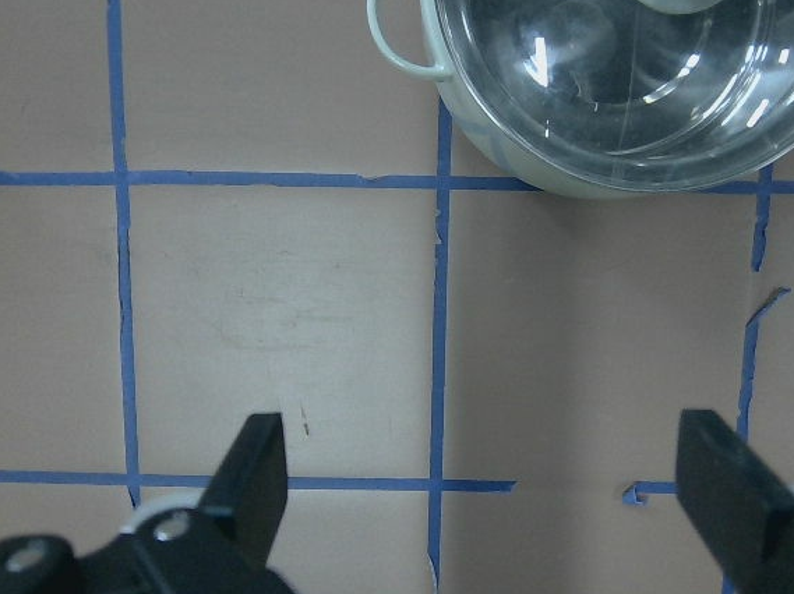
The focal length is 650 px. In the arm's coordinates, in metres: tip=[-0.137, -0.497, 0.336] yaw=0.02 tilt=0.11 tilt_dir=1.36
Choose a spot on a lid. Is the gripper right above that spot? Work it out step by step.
Lid: at (631, 95)
Spot straight below the gripper: (448, 277)
Gap right in the picture ≈ 0.116 m
Gap up in the picture ≈ 0.122 m
Picture right, in the arm's axes = (cos(yaw), sin(yaw)) = (cos(0.02), sin(0.02)) = (1.000, 0.020)
Picture up, in the arm's axes = (-sin(yaw), cos(yaw)) = (-0.020, 1.000)
Move = gap right × picture right + gap up × picture up = 0.116 × (1.000, 0.020) + 0.122 × (-0.020, 1.000) = (0.114, 0.124) m
Target = tip + move = (-0.137, -0.497) + (0.114, 0.124) = (-0.023, -0.373) m
Length of the move = √(0.114² + 0.124²) = 0.168 m
Lined up (within 0.02 m)? 0.168 ≥ 0.02, so no
